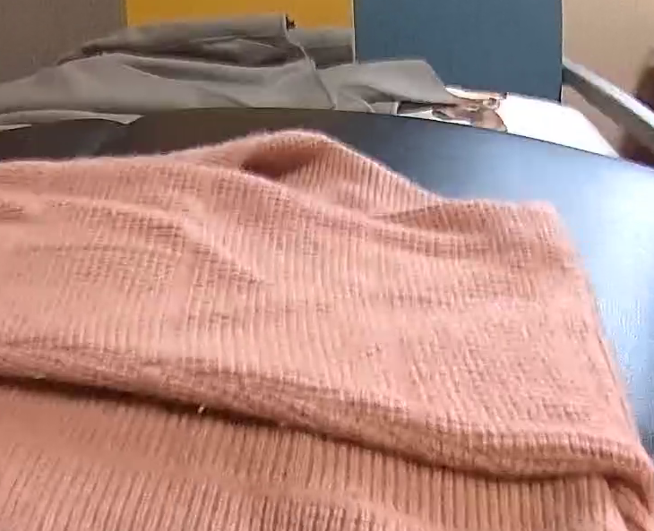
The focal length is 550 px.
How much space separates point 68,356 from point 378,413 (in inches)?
3.47

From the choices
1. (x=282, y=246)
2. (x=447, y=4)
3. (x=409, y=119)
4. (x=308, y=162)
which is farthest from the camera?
(x=447, y=4)

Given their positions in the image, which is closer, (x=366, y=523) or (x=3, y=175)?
(x=366, y=523)

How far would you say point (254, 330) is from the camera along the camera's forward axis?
6.28 inches

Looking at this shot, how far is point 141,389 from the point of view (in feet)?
0.463

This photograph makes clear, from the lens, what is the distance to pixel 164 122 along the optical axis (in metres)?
0.420

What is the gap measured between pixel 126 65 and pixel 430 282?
69.8 cm

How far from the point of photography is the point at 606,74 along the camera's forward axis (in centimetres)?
114.6

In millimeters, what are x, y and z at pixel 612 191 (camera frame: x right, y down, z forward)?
(214, -67, 373)

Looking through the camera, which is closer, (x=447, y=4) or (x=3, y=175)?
(x=3, y=175)

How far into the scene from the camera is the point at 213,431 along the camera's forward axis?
0.138 m

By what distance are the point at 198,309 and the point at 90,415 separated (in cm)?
4.6

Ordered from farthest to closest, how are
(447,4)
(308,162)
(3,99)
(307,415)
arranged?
(447,4) > (3,99) > (308,162) > (307,415)

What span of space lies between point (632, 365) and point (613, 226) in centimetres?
14.0

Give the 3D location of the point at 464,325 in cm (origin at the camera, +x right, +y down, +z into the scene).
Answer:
(4.5, 1.8, 17.5)

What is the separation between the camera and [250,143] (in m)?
0.269

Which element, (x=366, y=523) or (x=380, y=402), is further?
(x=380, y=402)

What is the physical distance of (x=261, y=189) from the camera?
0.727 ft

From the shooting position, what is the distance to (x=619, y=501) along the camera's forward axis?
124 millimetres

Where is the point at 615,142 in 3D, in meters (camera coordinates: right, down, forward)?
(0.454, -0.216, 0.768)

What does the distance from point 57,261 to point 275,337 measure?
3.29 inches

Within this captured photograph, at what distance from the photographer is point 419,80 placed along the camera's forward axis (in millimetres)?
732

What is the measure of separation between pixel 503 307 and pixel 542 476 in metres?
0.068
